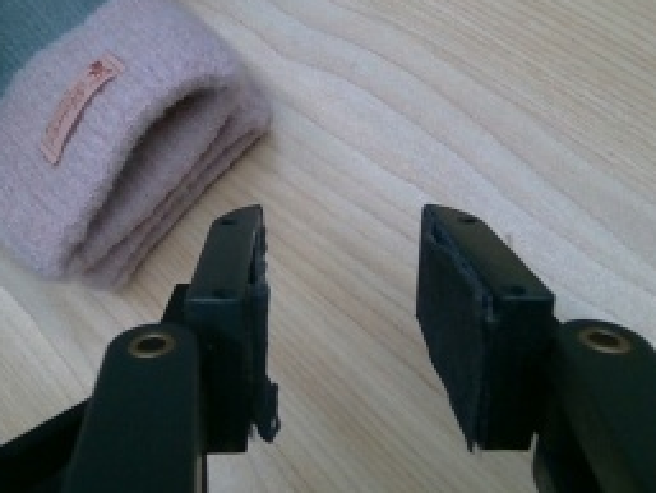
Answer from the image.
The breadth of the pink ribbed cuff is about 8.0 cm.
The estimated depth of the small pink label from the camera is 14.6 cm.
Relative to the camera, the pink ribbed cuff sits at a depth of 13.9 cm.
